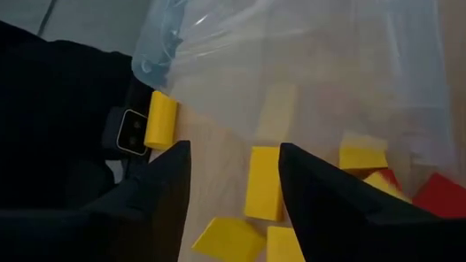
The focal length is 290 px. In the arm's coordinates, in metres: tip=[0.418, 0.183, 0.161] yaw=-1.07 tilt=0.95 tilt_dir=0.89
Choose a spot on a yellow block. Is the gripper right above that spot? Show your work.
Yellow block: at (263, 203)
Where the gripper would land: (309, 207)
Gap right in the image: about -0.033 m
Gap up in the image: about 0.003 m
Image right, in the arm's axes = (cos(yaw), sin(yaw)) = (cos(-1.07), sin(-1.07)) = (0.480, -0.877)
Image up, in the arm's axes = (-sin(yaw), cos(yaw)) = (0.877, 0.480)
Move = gap right * image right + gap up * image up = -0.033 * (0.480, -0.877) + 0.003 * (0.877, 0.480) = (-0.013, 0.030) m
Goal = tip + move = (0.418, 0.183) + (-0.013, 0.030) = (0.405, 0.213) m
Length of the move = sqrt((-0.013)^2 + 0.030^2) = 0.033 m
Lined up (within 0.02 m)? 0.033 >= 0.02, so no
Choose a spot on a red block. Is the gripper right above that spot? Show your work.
Red block: at (443, 198)
Where the gripper would land: (309, 207)
Gap right in the image: about 0.081 m
Gap up in the image: about -0.006 m, after correcting for the viewing angle (in raw pixels, the point is above the landing spot)
Image right, in the arm's axes = (cos(yaw), sin(yaw)) = (cos(-1.07), sin(-1.07)) = (0.480, -0.877)
Image up, in the arm's axes = (-sin(yaw), cos(yaw)) = (0.877, 0.480)
Move = gap right * image right + gap up * image up = 0.081 * (0.480, -0.877) + (-0.006) * (0.877, 0.480) = (0.034, -0.074) m
Goal = tip + move = (0.418, 0.183) + (0.034, -0.074) = (0.452, 0.109) m
Length of the move = sqrt(0.034^2 + (-0.074)^2) = 0.081 m
Lined up (within 0.02 m)? 0.081 >= 0.02, so no
